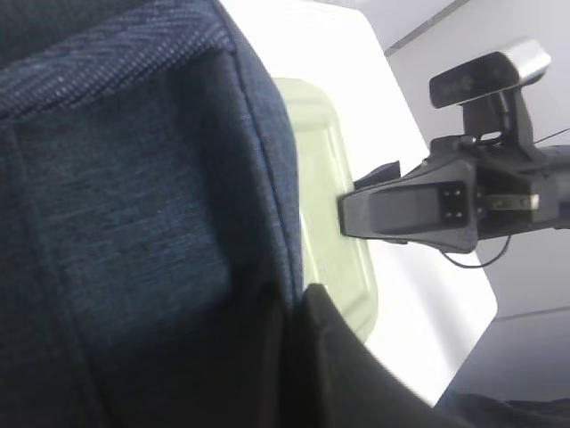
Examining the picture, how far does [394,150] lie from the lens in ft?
2.342

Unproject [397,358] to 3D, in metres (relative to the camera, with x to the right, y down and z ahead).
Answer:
(0.137, 0.193, 0.538)

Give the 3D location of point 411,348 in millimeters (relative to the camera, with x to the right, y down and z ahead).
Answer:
(162, 190, 566)

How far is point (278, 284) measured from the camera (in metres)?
0.098

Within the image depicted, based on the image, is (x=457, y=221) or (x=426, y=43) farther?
(x=426, y=43)

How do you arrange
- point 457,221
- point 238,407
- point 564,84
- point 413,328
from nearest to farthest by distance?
point 238,407, point 457,221, point 413,328, point 564,84

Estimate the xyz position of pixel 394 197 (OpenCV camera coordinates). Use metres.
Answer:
(0.068, -0.001, 0.273)

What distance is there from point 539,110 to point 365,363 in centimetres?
98.1

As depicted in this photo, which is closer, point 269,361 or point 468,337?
point 269,361

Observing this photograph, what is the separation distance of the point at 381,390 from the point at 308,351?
18 mm

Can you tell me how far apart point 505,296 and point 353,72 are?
829 mm

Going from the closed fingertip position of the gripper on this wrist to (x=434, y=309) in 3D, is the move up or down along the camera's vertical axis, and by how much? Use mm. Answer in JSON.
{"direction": "down", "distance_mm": 123}

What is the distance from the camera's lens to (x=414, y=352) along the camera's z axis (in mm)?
567

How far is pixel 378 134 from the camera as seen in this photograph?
69.6 cm

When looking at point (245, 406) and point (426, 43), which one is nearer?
point (245, 406)

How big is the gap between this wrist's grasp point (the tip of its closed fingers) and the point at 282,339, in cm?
3.0

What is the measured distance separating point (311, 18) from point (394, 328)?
46.6cm

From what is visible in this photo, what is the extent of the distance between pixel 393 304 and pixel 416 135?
346mm

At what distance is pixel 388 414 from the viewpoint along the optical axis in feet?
0.210

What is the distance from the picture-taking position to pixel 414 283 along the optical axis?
61.8 centimetres

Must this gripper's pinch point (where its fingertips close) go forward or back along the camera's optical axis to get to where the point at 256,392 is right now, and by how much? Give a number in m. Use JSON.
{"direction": "back", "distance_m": 0.051}

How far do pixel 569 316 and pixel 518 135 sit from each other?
41.72 inches

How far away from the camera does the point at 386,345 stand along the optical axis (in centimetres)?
53.2

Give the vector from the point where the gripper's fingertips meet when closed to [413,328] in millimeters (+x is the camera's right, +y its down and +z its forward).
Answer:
(167, 135, 462)

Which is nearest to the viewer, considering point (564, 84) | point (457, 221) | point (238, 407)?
point (238, 407)

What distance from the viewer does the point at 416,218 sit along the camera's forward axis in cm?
26.9

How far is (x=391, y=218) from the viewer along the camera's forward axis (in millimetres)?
275
